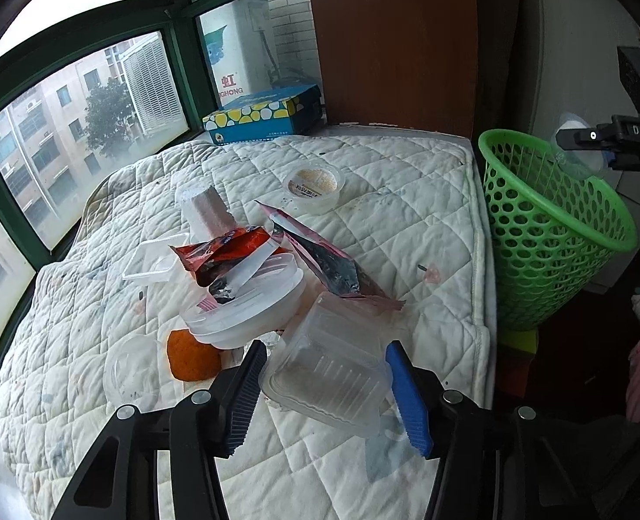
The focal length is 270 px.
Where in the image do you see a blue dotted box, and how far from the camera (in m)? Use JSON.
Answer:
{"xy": [262, 113], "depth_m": 0.459}

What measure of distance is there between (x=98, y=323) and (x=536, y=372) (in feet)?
2.342

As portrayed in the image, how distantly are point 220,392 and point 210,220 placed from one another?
21.1 centimetres

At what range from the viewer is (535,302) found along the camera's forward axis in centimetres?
27.8

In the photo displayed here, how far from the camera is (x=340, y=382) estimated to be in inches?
3.99

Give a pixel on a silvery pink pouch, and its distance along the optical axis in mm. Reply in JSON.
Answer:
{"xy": [325, 261], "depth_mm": 165}

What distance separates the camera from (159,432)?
5.8 cm

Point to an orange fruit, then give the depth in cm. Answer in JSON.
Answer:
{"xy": [192, 357], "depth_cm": 17.6}

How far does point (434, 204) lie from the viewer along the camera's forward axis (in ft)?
0.935

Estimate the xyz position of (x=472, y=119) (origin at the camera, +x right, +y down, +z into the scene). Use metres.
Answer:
(0.284, -0.273, 0.398)

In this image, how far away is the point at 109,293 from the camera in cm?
27.1

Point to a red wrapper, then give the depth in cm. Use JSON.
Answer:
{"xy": [225, 255], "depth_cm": 22.6}

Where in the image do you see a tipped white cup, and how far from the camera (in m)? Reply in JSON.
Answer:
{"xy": [205, 209], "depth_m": 0.248}

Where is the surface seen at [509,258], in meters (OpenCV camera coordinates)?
(0.240, -0.007, 0.281)

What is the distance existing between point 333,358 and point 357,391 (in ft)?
0.058

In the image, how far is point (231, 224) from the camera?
0.891 feet

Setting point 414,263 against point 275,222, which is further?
point 414,263

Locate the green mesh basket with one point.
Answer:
(552, 226)

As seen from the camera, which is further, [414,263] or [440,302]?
[414,263]

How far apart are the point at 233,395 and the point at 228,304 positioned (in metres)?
0.111

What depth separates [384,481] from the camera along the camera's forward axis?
11.7 cm

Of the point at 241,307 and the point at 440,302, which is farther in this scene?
the point at 440,302

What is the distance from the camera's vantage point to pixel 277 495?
0.118m
